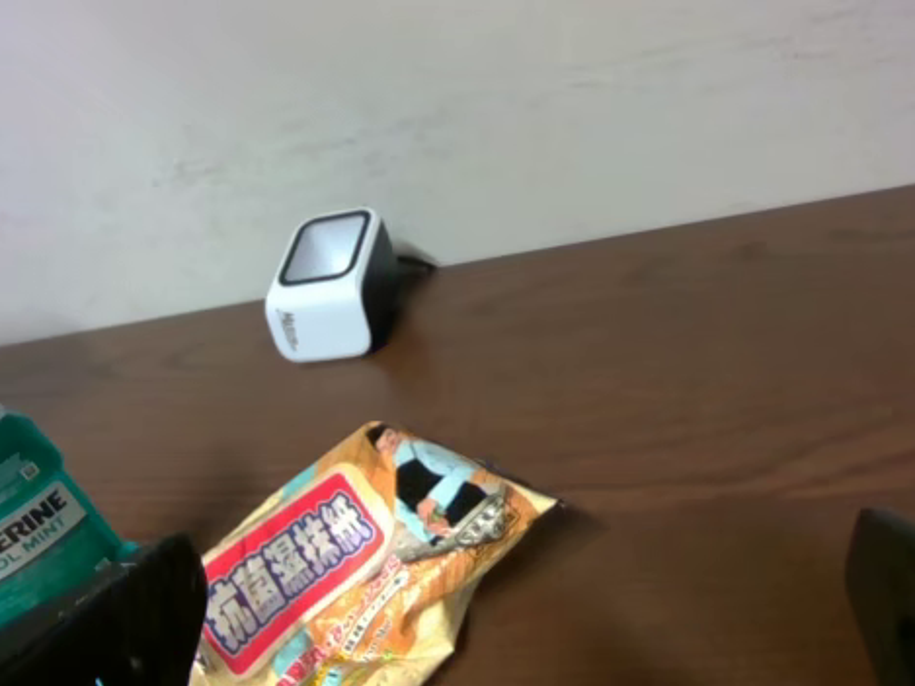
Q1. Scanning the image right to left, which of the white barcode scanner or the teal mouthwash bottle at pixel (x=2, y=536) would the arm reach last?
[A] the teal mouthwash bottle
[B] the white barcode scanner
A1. [A] the teal mouthwash bottle

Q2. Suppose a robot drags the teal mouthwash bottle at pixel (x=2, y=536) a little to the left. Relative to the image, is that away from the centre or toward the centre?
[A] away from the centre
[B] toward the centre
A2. [A] away from the centre

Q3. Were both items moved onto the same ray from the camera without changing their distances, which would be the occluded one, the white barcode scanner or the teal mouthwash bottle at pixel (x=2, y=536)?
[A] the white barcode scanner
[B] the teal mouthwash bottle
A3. [A] the white barcode scanner

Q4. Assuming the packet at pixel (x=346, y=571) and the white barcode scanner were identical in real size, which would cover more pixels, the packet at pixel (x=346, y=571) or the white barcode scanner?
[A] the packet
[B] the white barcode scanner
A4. [A] the packet

